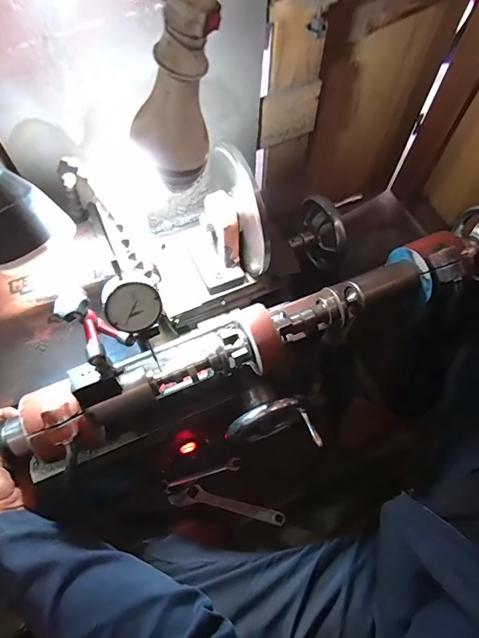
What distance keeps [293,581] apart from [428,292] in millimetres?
384

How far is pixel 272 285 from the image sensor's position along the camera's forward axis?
0.644 m

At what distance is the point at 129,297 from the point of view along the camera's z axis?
36.2cm

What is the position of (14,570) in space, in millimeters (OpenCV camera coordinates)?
(-205, 229, 316)

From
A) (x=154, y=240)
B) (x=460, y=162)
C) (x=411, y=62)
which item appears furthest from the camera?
(x=460, y=162)

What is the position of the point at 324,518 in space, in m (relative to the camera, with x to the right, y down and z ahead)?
(0.222, 0.526, 0.962)

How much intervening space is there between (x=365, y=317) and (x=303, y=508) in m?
0.552

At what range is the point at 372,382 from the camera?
0.816 m

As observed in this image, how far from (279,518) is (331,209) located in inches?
27.73

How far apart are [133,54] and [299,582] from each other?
2.412 feet

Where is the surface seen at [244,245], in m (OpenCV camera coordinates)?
(0.007, -0.105, 0.576)

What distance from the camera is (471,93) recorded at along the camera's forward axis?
48.88 inches

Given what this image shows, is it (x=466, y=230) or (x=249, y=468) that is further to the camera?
(x=249, y=468)

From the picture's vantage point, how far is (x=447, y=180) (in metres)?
1.508

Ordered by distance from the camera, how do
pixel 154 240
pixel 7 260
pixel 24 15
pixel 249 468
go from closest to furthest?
pixel 7 260 < pixel 24 15 < pixel 154 240 < pixel 249 468

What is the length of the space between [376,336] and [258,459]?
0.447 meters

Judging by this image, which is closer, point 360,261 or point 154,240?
point 154,240

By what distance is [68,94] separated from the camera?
1.973ft

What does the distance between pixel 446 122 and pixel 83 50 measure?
1209mm

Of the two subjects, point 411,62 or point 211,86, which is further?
point 411,62

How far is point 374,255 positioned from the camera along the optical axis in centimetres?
153.1

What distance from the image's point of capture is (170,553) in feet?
1.435

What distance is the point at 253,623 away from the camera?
1.240 feet
